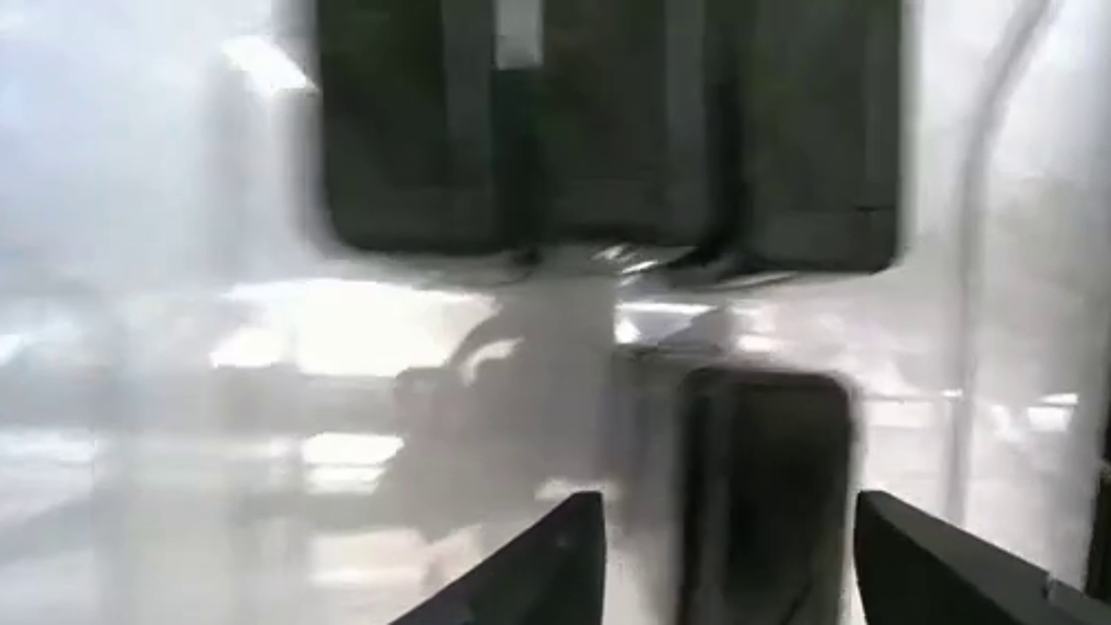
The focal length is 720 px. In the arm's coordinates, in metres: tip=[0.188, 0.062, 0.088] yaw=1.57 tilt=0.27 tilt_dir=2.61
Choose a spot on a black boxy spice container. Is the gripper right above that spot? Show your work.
Black boxy spice container: at (764, 518)
Spot straight below the gripper: (726, 509)
Offset right in the image ≈ 0.007 m
Offset up in the image ≈ -0.001 m
Image right, in the arm's axes = (cos(yaw), sin(yaw)) = (cos(1.57), sin(1.57)) = (0.001, 1.000)
Image up, in the arm's axes = (-sin(yaw), cos(yaw)) = (-1.000, 0.001)
Move = offset right × image right + offset up × image up = 0.007 × (0.001, 1.000) + (-0.001) × (-1.000, 0.001) = (0.001, 0.007) m
New position = tip + move = (0.188, 0.062) + (0.001, 0.007) = (0.189, 0.069) m
Length of the move = √(0.001² + 0.007²) = 0.007 m
Lined up (within 0.02 m)? 0.007 < 0.02, so yes
